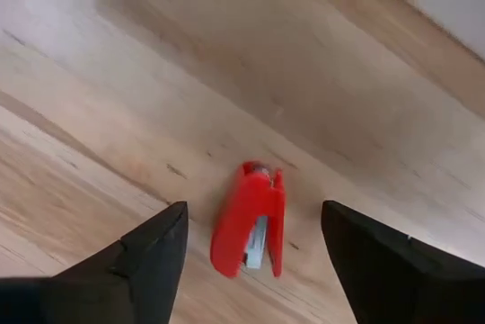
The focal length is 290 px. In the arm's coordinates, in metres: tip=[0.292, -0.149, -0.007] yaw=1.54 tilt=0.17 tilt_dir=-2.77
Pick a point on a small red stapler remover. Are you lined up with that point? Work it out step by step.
Small red stapler remover: pixel (251, 220)
Going straight down, the gripper lands at: (258, 211)
Gap right in the image ≈ -0.002 m
Gap up in the image ≈ 0.002 m
Image right, in the arm's axes = (cos(yaw), sin(yaw)) = (cos(1.54), sin(1.54)) = (0.031, 1.000)
Image up, in the arm's axes = (-sin(yaw), cos(yaw)) = (-1.000, 0.031)
Move = gap right × image right + gap up × image up = -0.002 × (0.031, 1.000) + 0.002 × (-1.000, 0.031) = (-0.002, -0.002) m
Goal = tip + move = (0.292, -0.149) + (-0.002, -0.002) = (0.290, -0.151) m
Distance to move = √((-0.002)² + (-0.002)²) = 0.003 m
Lined up (within 0.02 m)? 0.003 < 0.02, so yes
